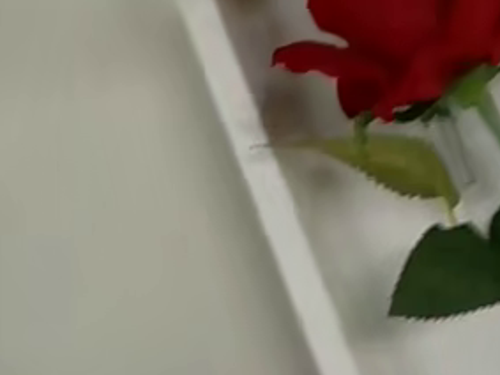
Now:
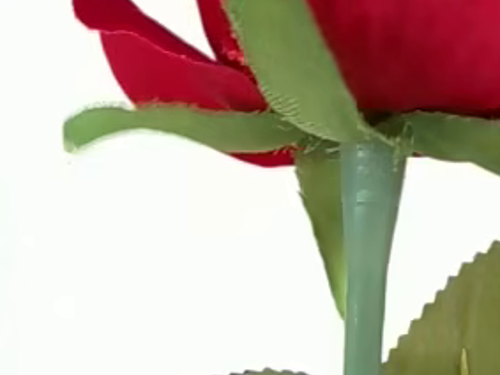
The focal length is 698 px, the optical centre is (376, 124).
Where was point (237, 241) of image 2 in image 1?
out of view
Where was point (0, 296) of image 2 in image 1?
out of view
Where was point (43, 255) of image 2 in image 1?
out of view
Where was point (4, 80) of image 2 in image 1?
out of view
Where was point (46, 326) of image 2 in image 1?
out of view
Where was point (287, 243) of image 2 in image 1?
out of view
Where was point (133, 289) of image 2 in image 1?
out of view
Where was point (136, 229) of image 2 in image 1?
out of view
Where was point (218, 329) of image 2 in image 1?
out of view
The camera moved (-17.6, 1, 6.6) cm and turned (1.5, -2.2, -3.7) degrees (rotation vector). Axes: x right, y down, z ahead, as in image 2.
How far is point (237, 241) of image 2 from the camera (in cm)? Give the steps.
Match in image 1: out of view, so can't triangulate
Depth by eye ≈ 21.8 cm
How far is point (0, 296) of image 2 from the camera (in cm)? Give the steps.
Match in image 1: out of view, so can't triangulate
Depth by eye ≈ 22.5 cm
